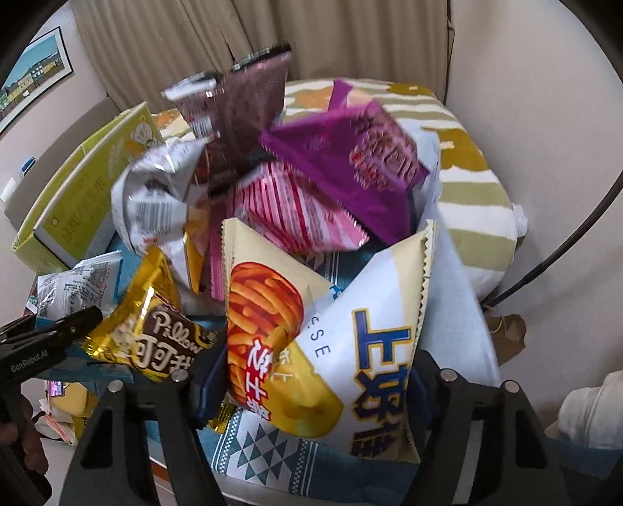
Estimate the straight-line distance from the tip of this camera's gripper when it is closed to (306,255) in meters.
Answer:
0.086

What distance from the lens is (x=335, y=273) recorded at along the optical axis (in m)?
0.205

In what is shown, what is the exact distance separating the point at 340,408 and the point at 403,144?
170 mm

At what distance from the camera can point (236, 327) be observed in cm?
9.3

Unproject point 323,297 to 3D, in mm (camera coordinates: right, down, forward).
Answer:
(5, 14, 105)

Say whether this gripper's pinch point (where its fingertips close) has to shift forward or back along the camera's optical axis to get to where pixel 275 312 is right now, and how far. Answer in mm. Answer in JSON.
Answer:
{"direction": "back", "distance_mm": 37}

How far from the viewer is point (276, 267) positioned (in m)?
0.105

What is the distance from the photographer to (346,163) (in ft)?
0.518

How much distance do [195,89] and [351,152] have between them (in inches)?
5.47

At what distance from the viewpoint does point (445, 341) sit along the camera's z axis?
4.36 inches

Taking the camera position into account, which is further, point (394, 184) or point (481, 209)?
point (481, 209)

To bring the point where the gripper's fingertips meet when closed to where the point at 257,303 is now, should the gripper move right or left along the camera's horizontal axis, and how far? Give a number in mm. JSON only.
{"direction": "left", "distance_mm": 23}

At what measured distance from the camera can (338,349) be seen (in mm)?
79

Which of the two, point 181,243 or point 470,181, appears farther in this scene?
point 470,181

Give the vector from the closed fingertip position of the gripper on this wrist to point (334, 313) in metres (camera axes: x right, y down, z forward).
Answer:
(0.007, -0.019, -0.042)

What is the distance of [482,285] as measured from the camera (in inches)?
17.29

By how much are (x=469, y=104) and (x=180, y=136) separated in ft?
4.669

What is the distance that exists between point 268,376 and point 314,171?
136 millimetres

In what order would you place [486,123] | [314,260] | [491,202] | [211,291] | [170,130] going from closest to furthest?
[211,291] → [314,260] → [491,202] → [486,123] → [170,130]

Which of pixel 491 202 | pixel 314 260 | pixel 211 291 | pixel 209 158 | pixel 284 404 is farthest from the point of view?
pixel 491 202

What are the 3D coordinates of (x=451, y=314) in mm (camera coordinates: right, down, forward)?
(76, 26, 112)

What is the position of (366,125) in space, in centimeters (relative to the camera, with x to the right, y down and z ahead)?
(3.8, -9.8, 14.2)

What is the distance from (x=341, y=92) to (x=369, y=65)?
4.427 feet

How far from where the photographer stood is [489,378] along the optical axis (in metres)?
0.076

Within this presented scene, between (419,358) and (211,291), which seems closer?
(419,358)

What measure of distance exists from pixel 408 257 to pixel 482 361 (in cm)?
6.3

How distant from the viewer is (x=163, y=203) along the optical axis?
14.3cm
